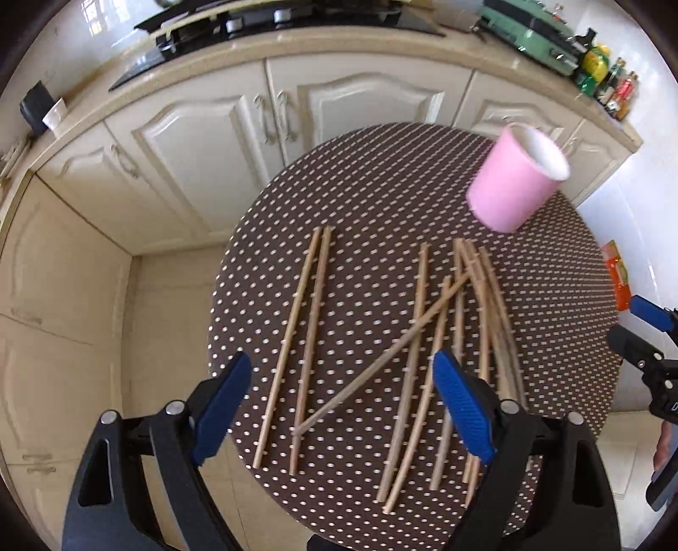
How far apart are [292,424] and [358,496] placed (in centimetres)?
9.8

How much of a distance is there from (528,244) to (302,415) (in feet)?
1.095

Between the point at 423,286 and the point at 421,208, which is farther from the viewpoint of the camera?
the point at 421,208

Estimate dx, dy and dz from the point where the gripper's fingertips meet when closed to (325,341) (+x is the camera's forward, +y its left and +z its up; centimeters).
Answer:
(10.3, 1.4, -1.8)

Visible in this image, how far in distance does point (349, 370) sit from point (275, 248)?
0.143 m

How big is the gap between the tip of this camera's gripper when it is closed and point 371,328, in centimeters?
11.2

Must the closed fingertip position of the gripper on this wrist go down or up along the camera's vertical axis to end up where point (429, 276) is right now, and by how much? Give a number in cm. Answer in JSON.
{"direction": "up", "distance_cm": 4.2}

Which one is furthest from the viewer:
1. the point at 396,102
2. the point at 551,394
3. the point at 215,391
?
the point at 396,102

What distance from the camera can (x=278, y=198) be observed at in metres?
0.284

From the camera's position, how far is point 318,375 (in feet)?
0.734

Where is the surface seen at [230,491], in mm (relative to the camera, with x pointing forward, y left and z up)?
(702, 430, -808)

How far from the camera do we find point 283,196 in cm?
28.5

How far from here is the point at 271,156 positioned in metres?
0.600

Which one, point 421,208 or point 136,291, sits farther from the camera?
point 136,291

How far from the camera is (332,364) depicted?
0.227 m

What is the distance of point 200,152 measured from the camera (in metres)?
0.536

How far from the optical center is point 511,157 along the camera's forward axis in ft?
0.656

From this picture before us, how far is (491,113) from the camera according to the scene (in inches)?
18.12

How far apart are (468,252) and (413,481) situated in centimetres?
24.8

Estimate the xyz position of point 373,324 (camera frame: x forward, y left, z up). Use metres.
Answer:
(0.240, -0.030, -0.038)

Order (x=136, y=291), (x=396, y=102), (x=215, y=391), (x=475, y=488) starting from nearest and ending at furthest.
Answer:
(x=215, y=391), (x=475, y=488), (x=396, y=102), (x=136, y=291)

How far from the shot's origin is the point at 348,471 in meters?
0.195

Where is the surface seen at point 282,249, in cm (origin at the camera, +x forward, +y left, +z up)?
(26.4, 6.1, 3.6)

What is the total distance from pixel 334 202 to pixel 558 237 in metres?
0.330

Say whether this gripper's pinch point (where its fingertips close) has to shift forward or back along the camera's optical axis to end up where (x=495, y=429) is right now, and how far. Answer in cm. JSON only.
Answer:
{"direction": "back", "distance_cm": 7.0}

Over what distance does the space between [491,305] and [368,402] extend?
0.160 metres
